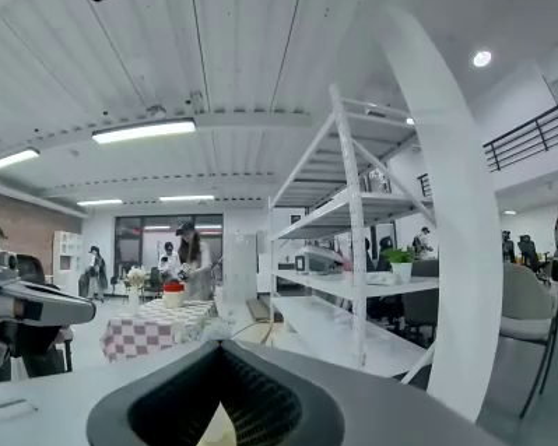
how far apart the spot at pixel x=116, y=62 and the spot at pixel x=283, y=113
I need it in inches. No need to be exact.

Roughly 72 inches.

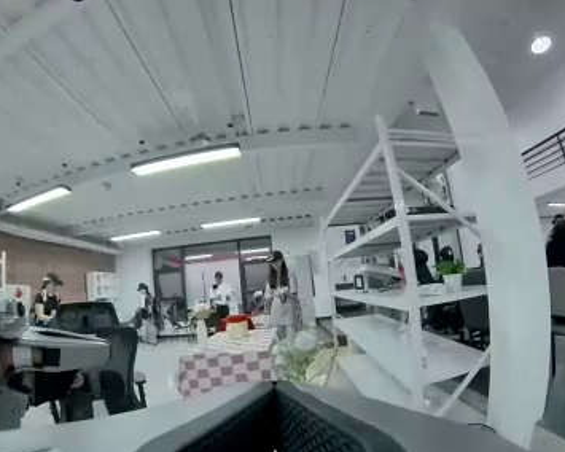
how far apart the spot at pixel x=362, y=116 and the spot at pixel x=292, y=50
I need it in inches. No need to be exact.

Roughly 47 inches.

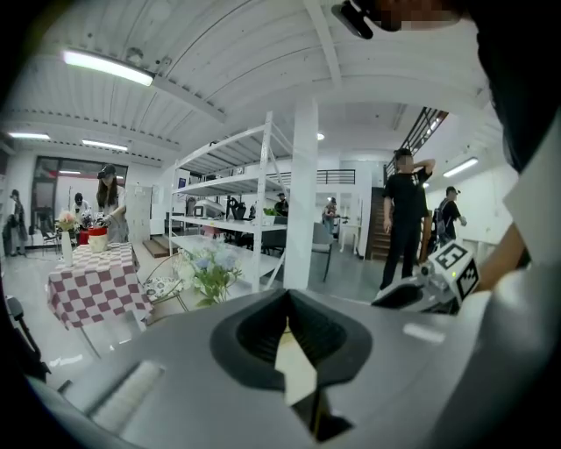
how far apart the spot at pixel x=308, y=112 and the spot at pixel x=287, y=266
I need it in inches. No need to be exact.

Roughly 68 inches.

